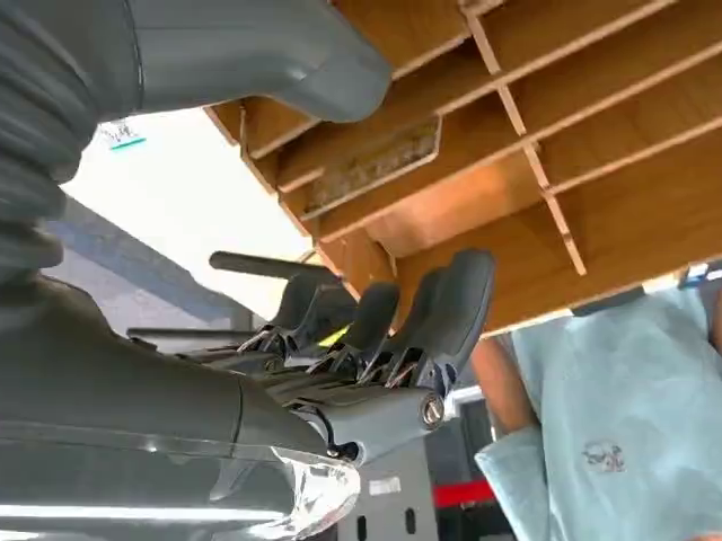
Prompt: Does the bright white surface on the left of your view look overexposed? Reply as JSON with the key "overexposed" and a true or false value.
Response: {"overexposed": true}

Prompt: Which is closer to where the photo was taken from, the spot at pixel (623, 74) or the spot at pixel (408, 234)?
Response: The spot at pixel (623, 74) is in front.

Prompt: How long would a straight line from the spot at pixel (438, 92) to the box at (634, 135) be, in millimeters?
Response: About 79 millimetres.

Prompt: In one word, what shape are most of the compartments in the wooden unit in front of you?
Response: Rectangular

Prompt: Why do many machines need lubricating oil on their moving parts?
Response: Oil reduces friction between moving parts, so they wear less and stay cooler.

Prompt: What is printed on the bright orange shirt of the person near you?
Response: The person's shirt is light blue, not orange, and it has a small dark mark or logo on it.

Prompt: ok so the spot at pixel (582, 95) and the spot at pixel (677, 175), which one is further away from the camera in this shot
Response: My answer is the spot at pixel (677, 175).

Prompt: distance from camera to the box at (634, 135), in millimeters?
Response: Its depth is about 184 millimetres.

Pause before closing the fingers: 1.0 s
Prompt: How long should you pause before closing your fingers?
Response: 1.0 s

